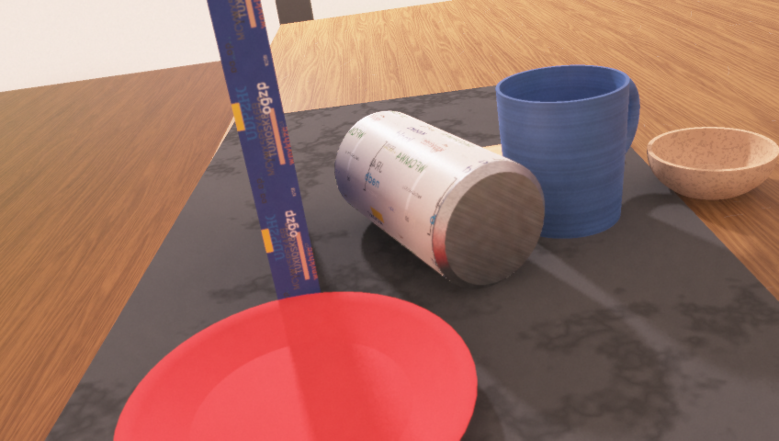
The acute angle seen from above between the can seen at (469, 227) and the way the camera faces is 24°.
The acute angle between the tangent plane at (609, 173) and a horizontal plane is 87°.
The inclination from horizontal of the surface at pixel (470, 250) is 90°.
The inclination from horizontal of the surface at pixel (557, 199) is 87°.
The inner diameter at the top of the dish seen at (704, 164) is 6.6 centimeters.
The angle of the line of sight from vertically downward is 64°.
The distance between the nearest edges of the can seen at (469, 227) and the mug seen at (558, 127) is 1.1 centimeters.
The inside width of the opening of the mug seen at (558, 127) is 6.7 centimeters.
